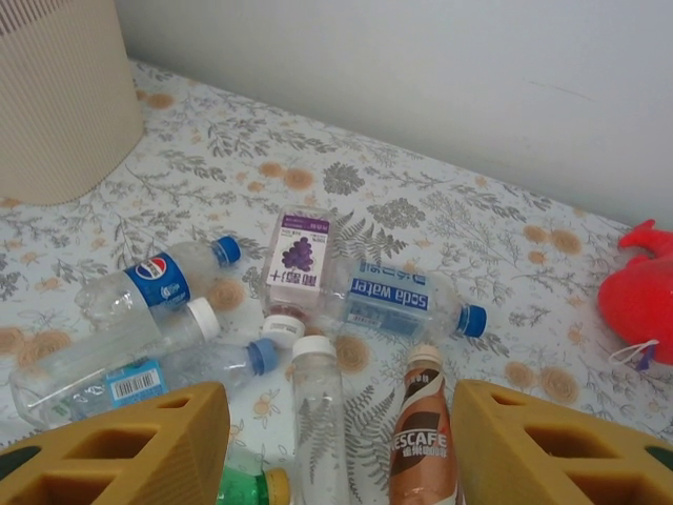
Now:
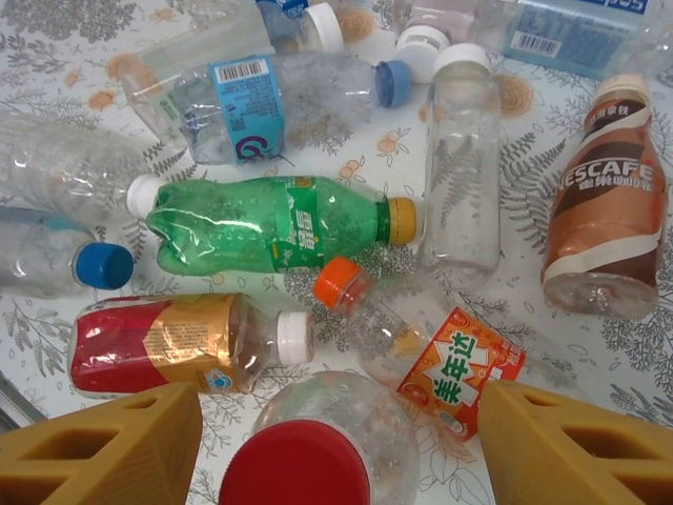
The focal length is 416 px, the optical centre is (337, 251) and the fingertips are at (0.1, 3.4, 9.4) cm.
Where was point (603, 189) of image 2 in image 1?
[417, 459]
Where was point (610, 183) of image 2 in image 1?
[421, 453]
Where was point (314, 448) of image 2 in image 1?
out of view
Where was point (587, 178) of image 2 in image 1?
[407, 446]
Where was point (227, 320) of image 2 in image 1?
out of view
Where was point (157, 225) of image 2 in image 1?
out of view
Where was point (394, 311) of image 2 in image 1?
out of view
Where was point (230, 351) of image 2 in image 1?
out of view
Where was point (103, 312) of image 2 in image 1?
out of view
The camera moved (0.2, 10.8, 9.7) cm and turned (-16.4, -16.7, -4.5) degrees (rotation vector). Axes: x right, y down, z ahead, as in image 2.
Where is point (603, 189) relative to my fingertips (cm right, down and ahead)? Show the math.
In image 1: (417, 459)
Lens distortion: small
Corrected for the turn = (417, 459) rotated by (16.4, 16.7, 4.5) degrees = (527, 347)
Disparity in y = 347 − 189 = 158 px
Pixels from centre = 347 − 251 = 96 px
Depth = (focal length × move down − pixels from centre × move ahead) ÷ disparity = (416 × 10.8 − 96 × 9.7) ÷ 158 = (4492.8 − 931.2) ÷ 158 = 3561.6 ÷ 158 = 22.5 cm
Right of the camera = (x − centre x) × depth ÷ focal length = (603 − 337) × 22.5 ÷ 416 = 14.4 cm
Down from the camera = (y − centre y) × depth ÷ focal length = (189 − 251) × 22.5 ÷ 416 = -3.4 cm
From the fingertips = (right, down, depth) − fingertips = (14.4, -3.4, 22.5) − (0.1, 3.4, 9.4) = (14.3, -6.8, 13.1) cm
Between the fingers? no
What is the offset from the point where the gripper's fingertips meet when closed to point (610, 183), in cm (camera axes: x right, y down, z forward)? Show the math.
In image 1: (421, 453)
Lens distortion: small
Corrected for the turn = (421, 453) rotated by (16.4, 16.7, 4.5) degrees = (532, 343)
Disparity in y = 343 − 183 = 160 px
Pixels from centre = 343 − 251 = 92 px
Depth = (focal length × move down − pixels from centre × move ahead) ÷ disparity = (416 × 10.8 − 92 × 9.7) ÷ 160 = (4492.8 − 892.4) ÷ 160 = 3600.4 ÷ 160 = 22.5 cm
Right of the camera ≈ 15.0 cm
Down from the camera ≈ -3.7 cm
From the fingertips = (right, down, depth) − fingertips = (15.0, -3.7, 22.5) − (0.1, 3.4, 9.4) = (14.9, -7.1, 13.1) cm
Between the fingers? no
